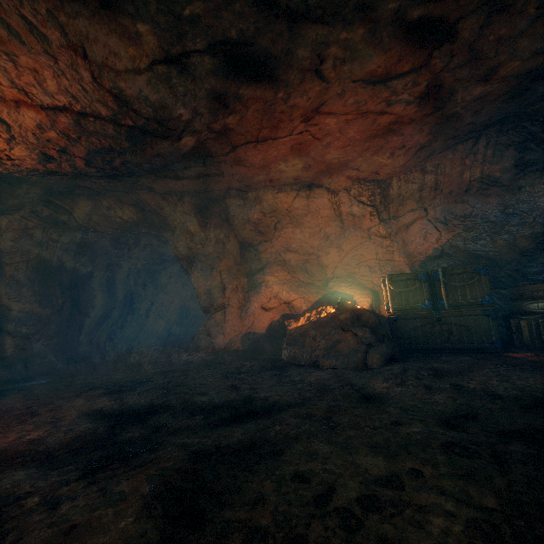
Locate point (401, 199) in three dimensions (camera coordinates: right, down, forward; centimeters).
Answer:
(416, -233, 873)

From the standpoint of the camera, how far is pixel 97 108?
163 inches

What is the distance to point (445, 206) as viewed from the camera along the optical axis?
851cm

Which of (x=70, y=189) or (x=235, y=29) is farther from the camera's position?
(x=70, y=189)

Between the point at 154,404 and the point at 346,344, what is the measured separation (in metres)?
3.84

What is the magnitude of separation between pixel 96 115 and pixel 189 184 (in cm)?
369

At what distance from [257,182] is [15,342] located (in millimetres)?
8637

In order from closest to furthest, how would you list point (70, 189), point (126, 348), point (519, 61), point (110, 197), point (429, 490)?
point (429, 490) < point (519, 61) < point (70, 189) < point (110, 197) < point (126, 348)

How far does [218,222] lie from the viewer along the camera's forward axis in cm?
955

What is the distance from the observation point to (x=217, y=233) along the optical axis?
31.6 ft

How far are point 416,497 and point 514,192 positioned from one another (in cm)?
834

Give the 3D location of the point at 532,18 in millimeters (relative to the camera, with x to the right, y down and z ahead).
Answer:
(3495, -3403, 3648)

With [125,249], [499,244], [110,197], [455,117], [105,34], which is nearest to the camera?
[105,34]

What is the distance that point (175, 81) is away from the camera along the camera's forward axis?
12.8ft

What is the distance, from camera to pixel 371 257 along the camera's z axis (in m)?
9.87

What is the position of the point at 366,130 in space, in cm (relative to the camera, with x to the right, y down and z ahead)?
(206, -308, 592)

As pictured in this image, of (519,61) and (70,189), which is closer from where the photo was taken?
(519,61)

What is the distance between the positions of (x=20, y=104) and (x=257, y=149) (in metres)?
4.11

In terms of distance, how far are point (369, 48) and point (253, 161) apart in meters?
3.49

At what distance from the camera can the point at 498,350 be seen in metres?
5.42

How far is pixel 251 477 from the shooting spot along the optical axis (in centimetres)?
231

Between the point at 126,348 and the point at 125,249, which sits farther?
the point at 125,249

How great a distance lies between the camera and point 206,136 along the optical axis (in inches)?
211
